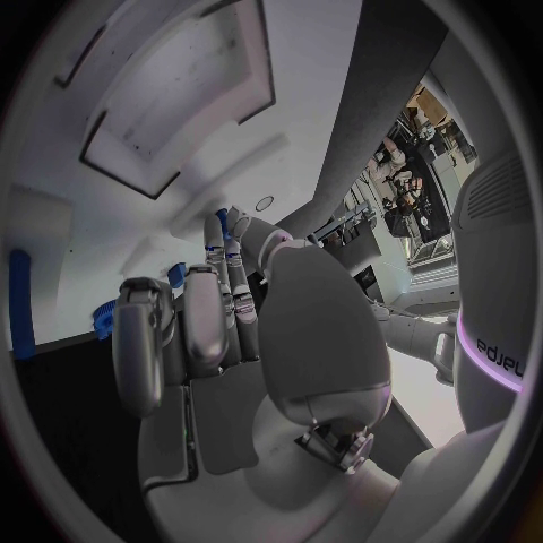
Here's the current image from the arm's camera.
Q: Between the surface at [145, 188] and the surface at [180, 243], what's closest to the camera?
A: The surface at [145, 188]
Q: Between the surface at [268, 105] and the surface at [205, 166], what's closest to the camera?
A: The surface at [268, 105]
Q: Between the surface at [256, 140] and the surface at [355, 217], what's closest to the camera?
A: The surface at [256, 140]
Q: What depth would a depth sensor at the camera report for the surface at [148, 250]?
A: 0.11 m
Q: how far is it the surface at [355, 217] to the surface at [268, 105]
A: 1.58 m
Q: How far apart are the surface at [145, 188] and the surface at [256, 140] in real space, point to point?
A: 0.07 m
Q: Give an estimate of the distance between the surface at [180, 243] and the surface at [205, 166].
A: 0.07 m
